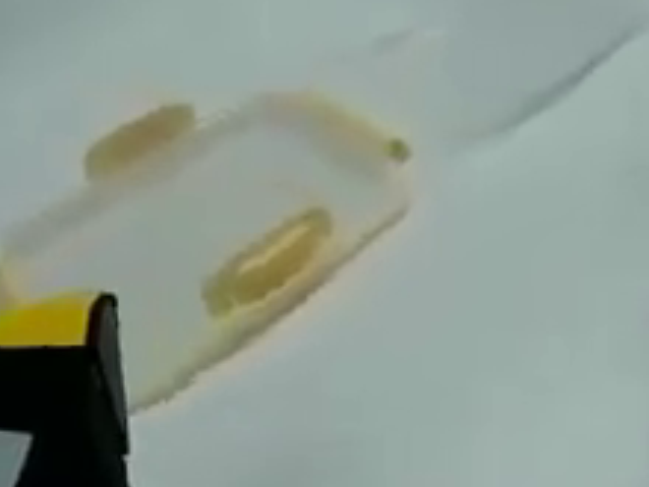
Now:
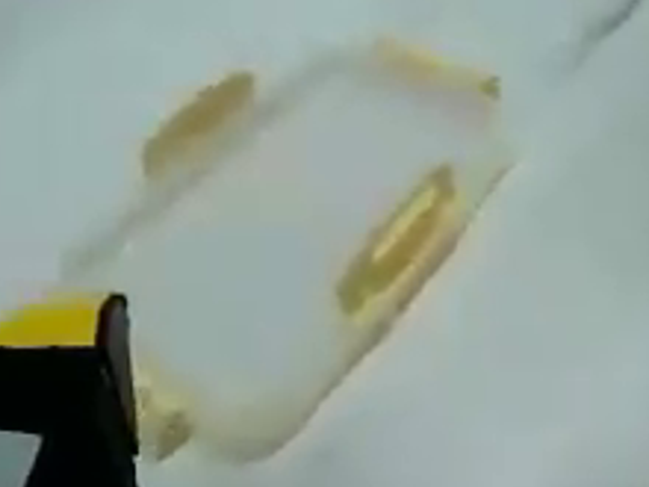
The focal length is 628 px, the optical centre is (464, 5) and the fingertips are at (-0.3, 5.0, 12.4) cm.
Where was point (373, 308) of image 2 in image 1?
[239, 316]
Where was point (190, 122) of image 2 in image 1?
[129, 140]
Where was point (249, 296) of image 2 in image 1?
[148, 291]
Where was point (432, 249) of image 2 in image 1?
[305, 277]
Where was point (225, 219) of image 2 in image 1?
[144, 226]
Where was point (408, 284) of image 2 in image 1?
[278, 303]
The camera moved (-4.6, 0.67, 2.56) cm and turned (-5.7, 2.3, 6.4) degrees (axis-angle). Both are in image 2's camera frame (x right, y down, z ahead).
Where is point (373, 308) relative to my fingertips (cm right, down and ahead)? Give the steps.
Match in image 1: (239, 316)
Lens distortion: too large to triangulate
Depth ≈ 16.8 cm
Right of the camera ≈ -2.7 cm
Down from the camera ≈ 8.9 cm
From the fingertips = (right, down, depth) − fingertips = (-2.7, 8.9, 16.8) − (-0.3, 5.0, 12.4) = (-2.4, 3.9, 4.4) cm
Between the fingers? no
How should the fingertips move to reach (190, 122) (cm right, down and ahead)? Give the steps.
Match in image 1: (129, 140)
Lens distortion: too large to triangulate
Depth ≈ 21.3 cm
Right of the camera ≈ -10.1 cm
Down from the camera ≈ 4.3 cm
From the fingertips = (right, down, depth) − fingertips = (-10.1, 4.3, 21.3) − (-0.3, 5.0, 12.4) = (-9.8, -0.7, 8.9) cm
Between the fingers? no
